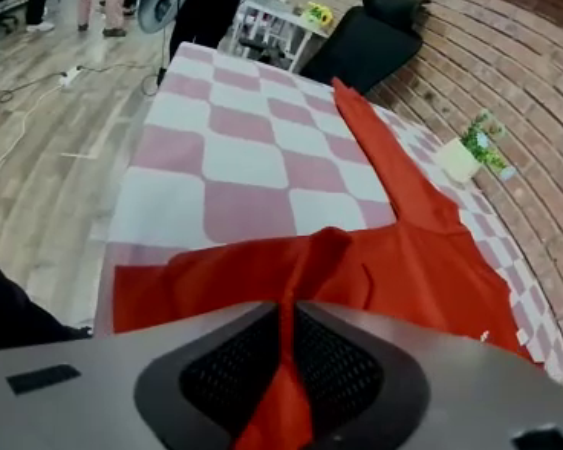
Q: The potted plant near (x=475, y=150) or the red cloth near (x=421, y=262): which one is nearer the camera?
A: red cloth
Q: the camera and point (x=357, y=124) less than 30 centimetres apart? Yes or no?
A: No.
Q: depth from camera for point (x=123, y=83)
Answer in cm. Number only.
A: 126.2
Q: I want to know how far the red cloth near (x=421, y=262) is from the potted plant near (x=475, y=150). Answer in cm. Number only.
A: 39.4
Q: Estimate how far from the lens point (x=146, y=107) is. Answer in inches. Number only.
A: 48.0
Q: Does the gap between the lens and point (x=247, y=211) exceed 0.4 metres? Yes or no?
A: No.
